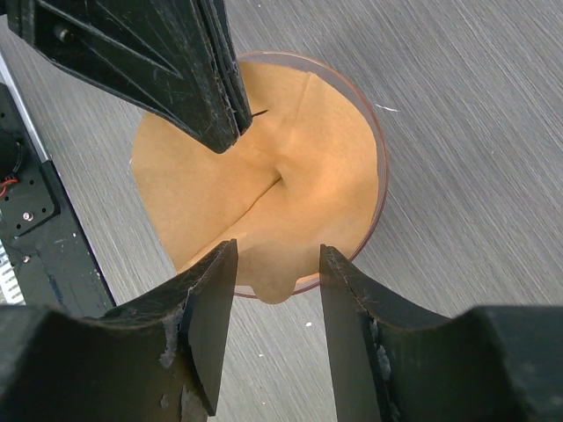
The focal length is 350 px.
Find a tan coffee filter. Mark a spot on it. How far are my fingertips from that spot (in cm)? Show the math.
Where the fingertips would meet: at (276, 252), depth ≈ 14.9 cm
Tan coffee filter: at (294, 189), depth ≈ 17.4 cm
Forward = object depth - fingertip depth = 17.4 - 14.9 = 2.5 cm
Right of the fingertips ≈ 0.9 cm
Down from the fingertips ≈ -2.9 cm
Total distance = √(forward² + right² + down²) = √(2.5² + 0.9² + (-2.9)²) = 3.9 cm
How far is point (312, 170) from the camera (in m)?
0.17
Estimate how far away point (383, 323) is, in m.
0.06
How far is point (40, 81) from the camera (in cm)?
43.6
